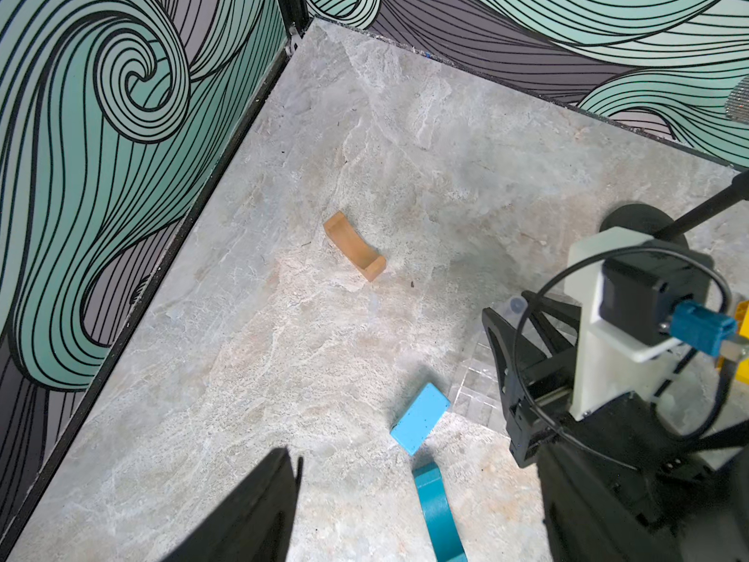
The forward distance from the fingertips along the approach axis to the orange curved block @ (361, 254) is 266 mm.
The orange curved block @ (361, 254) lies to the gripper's left.
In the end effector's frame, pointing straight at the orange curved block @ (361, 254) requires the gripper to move down.
